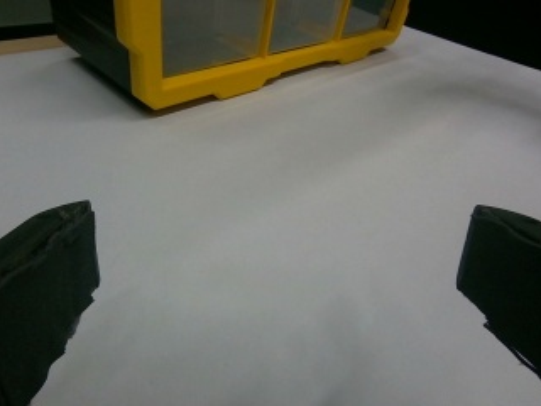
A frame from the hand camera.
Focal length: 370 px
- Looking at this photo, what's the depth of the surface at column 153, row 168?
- 235 millimeters
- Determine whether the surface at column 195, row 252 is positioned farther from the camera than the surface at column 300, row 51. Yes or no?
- no
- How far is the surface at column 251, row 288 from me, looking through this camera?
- 177 millimeters
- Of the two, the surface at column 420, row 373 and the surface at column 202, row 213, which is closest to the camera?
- the surface at column 420, row 373
